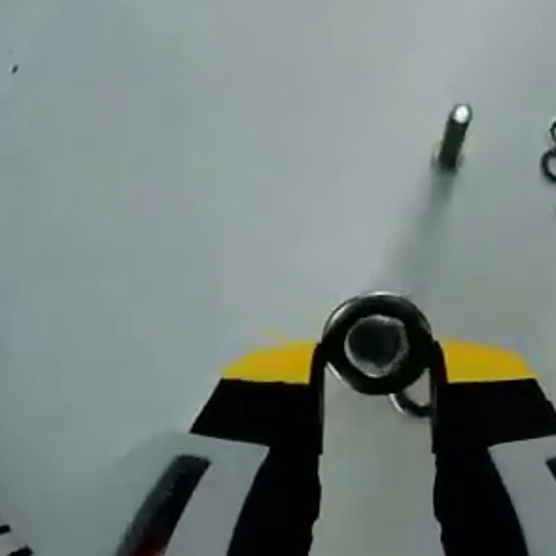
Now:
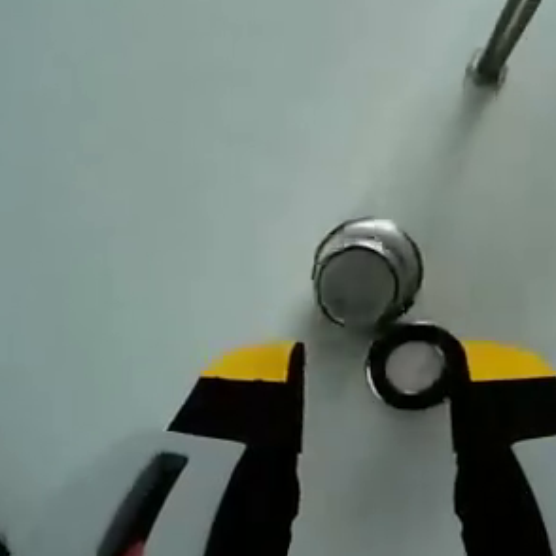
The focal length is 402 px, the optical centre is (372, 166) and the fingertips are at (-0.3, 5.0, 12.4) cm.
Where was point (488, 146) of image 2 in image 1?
[457, 222]
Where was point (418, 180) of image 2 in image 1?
[403, 256]
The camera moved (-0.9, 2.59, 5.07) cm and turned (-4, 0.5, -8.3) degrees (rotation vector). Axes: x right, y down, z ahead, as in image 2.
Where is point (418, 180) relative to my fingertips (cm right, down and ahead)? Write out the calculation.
Same point in image 1: (403, 256)
Lens distortion: small
With the camera's turn undone = (403, 256) rotated by (4, -0.5, 8.3) degrees = (388, 230)
Shift in y = 230 − 180 = 50 px
Pixels from centre = 230 − 166 = 64 px
Depth = (focal length × move down − pixels from centre × move ahead) / shift = (402 × 2.59 − 64 × 5.07) / 50 = (1041.18 − 324.48) / 50 = 716.7 / 50 = 14.3 cm
Right of the camera = (x − centre x) × depth / focal length = (418 − 372) × 14.3 / 402 = 1.6 cm
Down from the camera = (y − centre y) × depth / focal length = (180 − 166) × 14.3 / 402 = 0.5 cm
Offset = (right, down, depth) − fingertips = (1.6, 0.5, 14.3) − (-0.3, 5.0, 12.4) = (1.9, -4.5, 1.9) cm
Between the fingers? no
